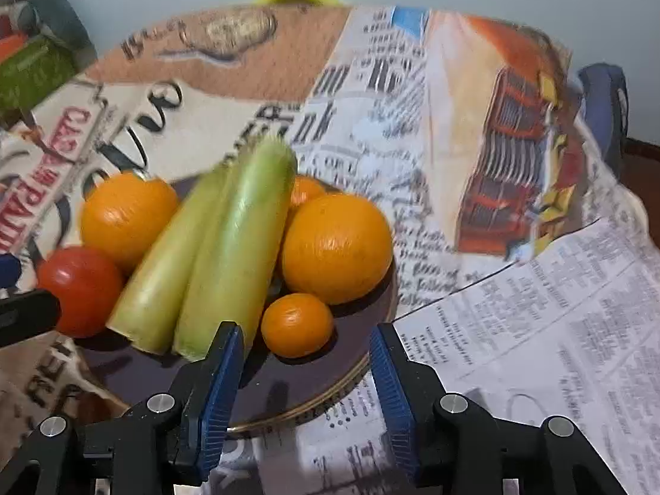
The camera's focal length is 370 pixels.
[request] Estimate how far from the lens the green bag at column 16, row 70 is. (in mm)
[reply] 969 millimetres
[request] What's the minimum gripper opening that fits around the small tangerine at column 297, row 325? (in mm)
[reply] 34 millimetres
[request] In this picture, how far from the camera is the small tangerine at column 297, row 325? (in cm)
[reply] 16.5 centimetres
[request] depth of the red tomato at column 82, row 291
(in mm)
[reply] 156 millimetres
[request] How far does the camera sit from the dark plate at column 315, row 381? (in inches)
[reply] 6.3 inches
